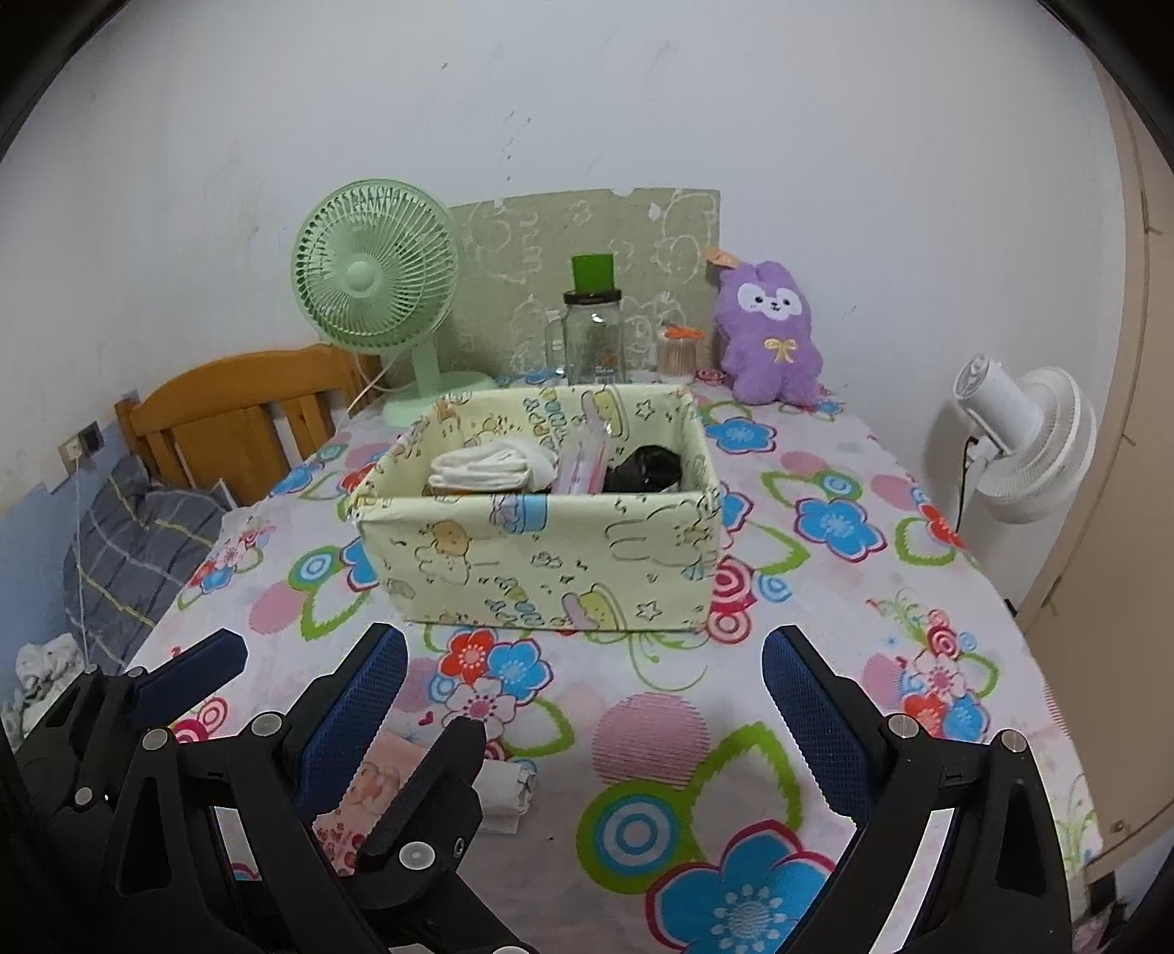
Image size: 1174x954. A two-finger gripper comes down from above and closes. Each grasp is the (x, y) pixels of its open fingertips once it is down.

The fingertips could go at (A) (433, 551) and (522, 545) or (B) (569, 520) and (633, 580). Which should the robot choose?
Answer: B

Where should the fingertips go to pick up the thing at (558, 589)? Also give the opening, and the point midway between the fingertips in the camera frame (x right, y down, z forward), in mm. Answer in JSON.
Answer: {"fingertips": [[650, 486], [737, 482]], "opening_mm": 54, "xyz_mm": [66, -11, 265]}

